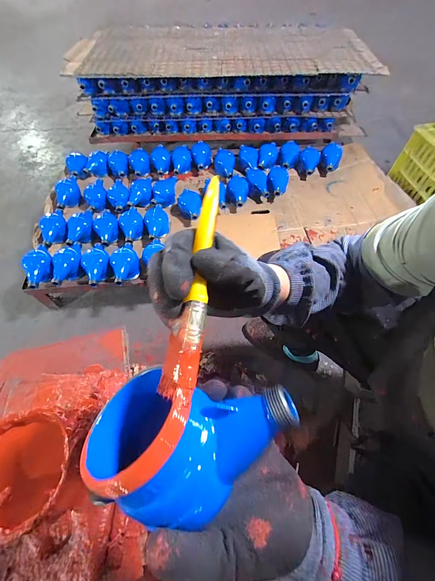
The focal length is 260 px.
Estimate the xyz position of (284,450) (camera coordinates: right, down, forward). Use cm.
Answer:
(18.0, 43.0, 73.5)

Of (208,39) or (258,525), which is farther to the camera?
(208,39)

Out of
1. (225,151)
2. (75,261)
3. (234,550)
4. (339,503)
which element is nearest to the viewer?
(234,550)

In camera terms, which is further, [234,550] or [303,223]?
[303,223]

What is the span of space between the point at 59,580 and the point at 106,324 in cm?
68.0

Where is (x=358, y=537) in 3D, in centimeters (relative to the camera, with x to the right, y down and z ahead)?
(11.5, 20.2, 22.6)

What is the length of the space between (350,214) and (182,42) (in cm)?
125.8

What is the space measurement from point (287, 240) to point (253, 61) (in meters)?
0.893

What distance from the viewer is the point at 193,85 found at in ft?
3.919

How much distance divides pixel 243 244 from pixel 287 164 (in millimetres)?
503

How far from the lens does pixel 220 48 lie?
4.134ft

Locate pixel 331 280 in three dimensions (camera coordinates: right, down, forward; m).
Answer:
(0.147, -0.013, 0.343)

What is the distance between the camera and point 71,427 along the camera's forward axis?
38.6 cm

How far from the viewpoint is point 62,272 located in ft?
2.718

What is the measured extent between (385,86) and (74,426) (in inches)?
80.53

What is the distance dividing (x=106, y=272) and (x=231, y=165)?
717mm

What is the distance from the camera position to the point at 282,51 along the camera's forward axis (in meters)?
1.237

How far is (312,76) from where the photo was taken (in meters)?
1.135

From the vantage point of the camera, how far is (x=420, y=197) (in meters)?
1.064

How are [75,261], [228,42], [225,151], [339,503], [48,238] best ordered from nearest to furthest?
1. [339,503]
2. [75,261]
3. [48,238]
4. [225,151]
5. [228,42]

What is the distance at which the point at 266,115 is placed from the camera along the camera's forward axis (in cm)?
133.6

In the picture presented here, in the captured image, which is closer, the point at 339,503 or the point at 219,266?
the point at 219,266

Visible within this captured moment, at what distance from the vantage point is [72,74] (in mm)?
1113
